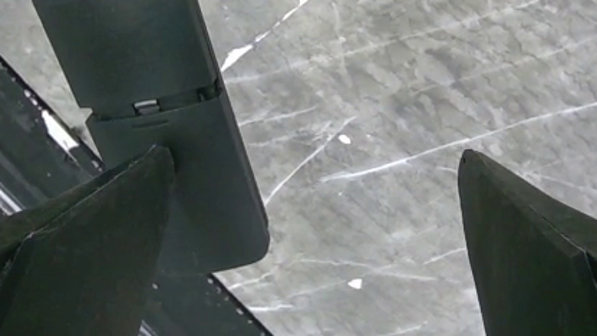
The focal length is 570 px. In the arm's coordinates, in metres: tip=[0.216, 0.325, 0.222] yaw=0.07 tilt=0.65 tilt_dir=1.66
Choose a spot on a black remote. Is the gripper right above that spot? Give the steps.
Black remote: pixel (144, 38)
Spot straight below the gripper: (332, 46)
Error right in the image ≈ -0.042 m
Error up in the image ≈ 0.033 m
Image right, in the arm's axes = (cos(yaw), sin(yaw)) = (cos(0.07), sin(0.07)) = (0.998, 0.070)
Image up, in the arm's axes = (-sin(yaw), cos(yaw)) = (-0.070, 0.998)
Move = error right * image right + error up * image up = -0.042 * (0.998, 0.070) + 0.033 * (-0.070, 0.998) = (-0.044, 0.030) m
Target = tip + move = (0.216, 0.325) + (-0.044, 0.030) = (0.172, 0.355) m
Distance to move = sqrt((-0.044)^2 + 0.030^2) = 0.053 m
Lined up (within 0.02 m)? 0.053 >= 0.02, so no
